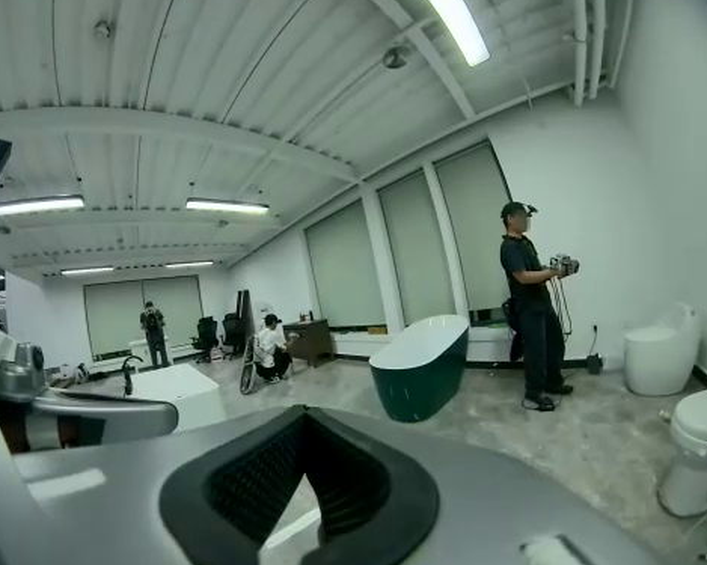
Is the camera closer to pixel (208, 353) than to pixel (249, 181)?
No.
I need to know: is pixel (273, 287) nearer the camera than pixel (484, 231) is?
No.
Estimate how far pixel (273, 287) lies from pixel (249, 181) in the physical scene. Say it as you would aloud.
Ten feet.
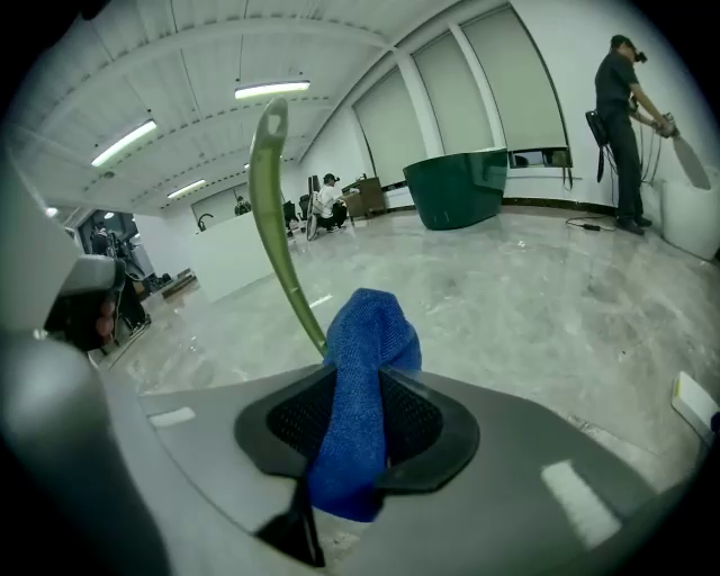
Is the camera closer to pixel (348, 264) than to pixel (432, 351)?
No.
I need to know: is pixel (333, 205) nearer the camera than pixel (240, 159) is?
Yes.
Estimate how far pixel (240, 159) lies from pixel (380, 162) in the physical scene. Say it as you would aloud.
Thirteen feet.
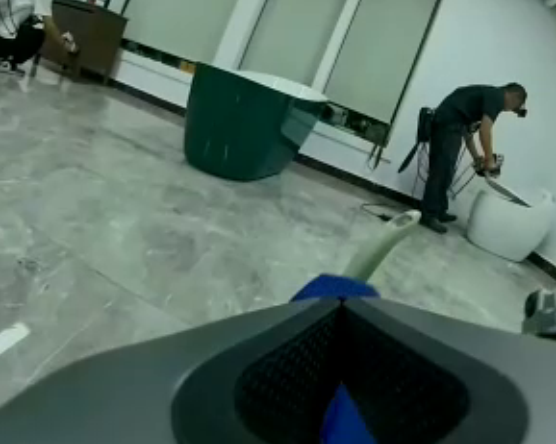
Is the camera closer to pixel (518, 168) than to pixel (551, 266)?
No.
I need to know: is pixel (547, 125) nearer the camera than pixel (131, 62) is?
Yes.
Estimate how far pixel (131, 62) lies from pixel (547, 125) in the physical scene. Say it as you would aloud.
Fifteen feet.
